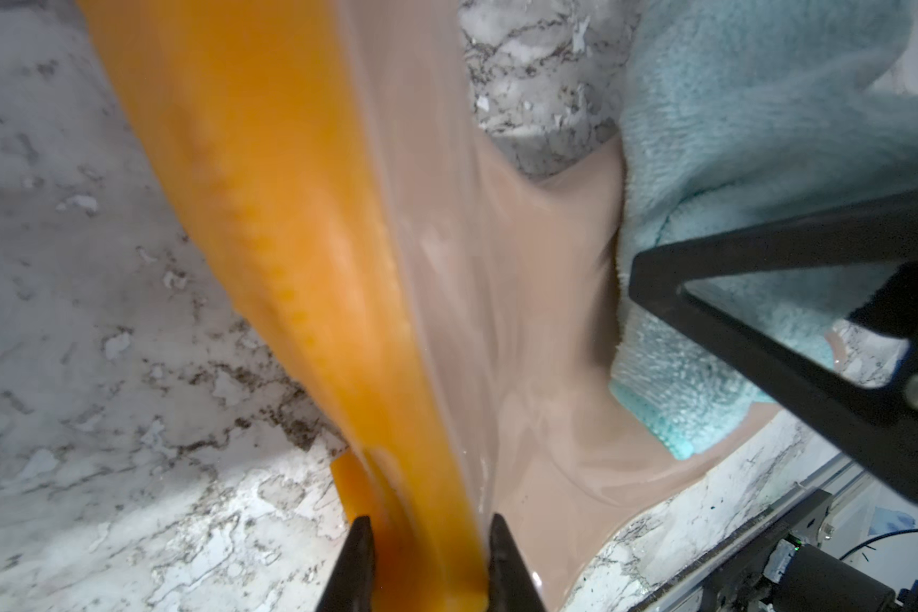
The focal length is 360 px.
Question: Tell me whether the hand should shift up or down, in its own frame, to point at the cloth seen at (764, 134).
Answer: up

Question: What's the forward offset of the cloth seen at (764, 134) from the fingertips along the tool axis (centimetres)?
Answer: 5.6

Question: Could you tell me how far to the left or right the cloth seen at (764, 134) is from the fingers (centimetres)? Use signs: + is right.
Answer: 10.2

